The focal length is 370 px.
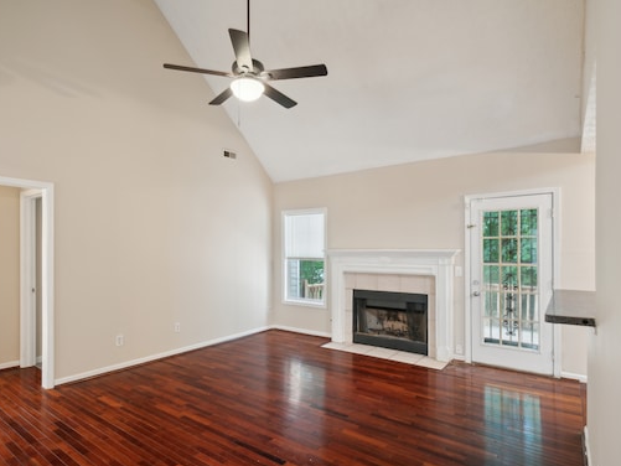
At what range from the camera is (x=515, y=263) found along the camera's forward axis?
4.73m

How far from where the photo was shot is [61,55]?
3.92 meters

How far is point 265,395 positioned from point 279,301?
124 inches

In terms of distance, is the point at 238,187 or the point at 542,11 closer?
the point at 542,11

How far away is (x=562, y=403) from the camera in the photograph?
3.76m

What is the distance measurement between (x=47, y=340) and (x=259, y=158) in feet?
13.9

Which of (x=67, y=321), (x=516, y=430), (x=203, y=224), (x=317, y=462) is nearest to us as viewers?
(x=317, y=462)

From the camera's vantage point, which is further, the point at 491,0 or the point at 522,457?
the point at 491,0

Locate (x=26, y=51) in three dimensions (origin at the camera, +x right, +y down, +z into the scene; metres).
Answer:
(-2.94, -1.88, 3.64)

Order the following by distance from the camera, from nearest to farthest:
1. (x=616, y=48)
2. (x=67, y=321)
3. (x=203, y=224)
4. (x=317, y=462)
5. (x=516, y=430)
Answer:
1. (x=616, y=48)
2. (x=317, y=462)
3. (x=516, y=430)
4. (x=67, y=321)
5. (x=203, y=224)

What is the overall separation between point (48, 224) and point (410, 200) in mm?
4614

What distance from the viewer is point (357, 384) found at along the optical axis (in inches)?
161

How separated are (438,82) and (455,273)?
7.89 ft

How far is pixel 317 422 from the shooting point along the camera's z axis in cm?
318

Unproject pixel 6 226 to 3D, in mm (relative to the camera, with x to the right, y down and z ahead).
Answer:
(-3839, -86, 4358)

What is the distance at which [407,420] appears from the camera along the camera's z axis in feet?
10.7

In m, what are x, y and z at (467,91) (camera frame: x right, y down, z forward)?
(1.73, -1.58, 4.34)

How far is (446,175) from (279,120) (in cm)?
253

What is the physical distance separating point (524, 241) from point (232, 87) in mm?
3840

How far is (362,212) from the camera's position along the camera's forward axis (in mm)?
5954

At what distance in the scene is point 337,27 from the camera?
4.12m

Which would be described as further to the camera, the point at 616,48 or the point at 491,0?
the point at 491,0

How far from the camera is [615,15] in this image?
1473mm
